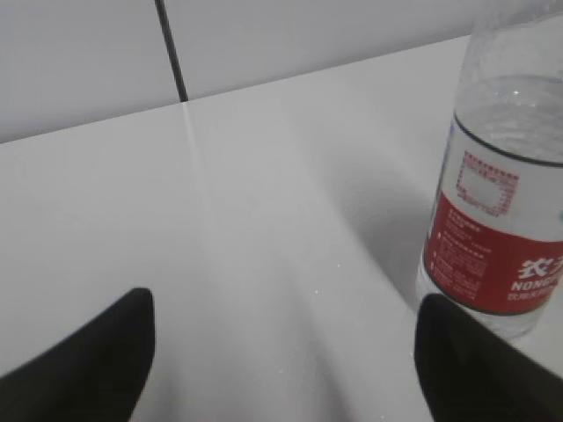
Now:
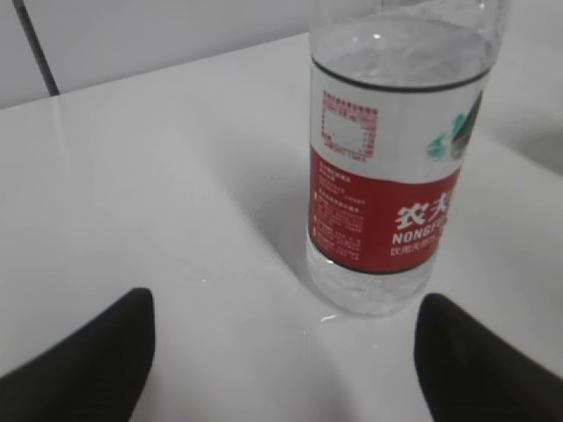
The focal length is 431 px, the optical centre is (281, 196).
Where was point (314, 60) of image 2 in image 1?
[458, 120]
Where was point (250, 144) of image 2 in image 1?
[359, 163]
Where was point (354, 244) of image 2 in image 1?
[472, 285]
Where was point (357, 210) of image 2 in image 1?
[482, 256]
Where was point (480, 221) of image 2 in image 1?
out of view
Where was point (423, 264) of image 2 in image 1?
[535, 310]
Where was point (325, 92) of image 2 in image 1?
[467, 152]
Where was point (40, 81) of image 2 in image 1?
[174, 86]
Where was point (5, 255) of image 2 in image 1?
[153, 245]
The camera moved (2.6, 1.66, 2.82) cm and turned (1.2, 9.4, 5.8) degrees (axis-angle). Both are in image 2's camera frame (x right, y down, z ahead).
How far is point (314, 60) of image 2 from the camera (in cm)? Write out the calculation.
In image 1: (458, 120)
Lens distortion: small
Corrected for the turn = (458, 120) rotated by (-1.2, -9.4, -5.8) degrees = (372, 120)
Parallax in y = 120 − 60 = 60 px
Pixels from centre = 120 − 196 = -76 px
Depth = (focal length × move down − pixels from centre × move ahead) / parallax = (431 × 1.66 − (-76) × 2.82) / 60 = (715.46 − (-214.32)) / 60 = 929.78 / 60 = 15.5 cm
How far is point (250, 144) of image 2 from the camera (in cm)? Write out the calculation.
In image 1: (359, 163)
Lens distortion: small
Corrected for the turn = (359, 163) rotated by (-1.2, -9.4, -5.8) degrees = (284, 168)
Parallax in x = 284 − 250 = 34 px
Pixels from centre = 284 − 281 = 3 px
Depth = (focal length × move right − pixels from centre × move ahead) / parallax = (431 × 2.6 − 3 × 2.82) / 34 = (1120.6 − 8.46) / 34 = 1112.14 / 34 = 32.7 cm
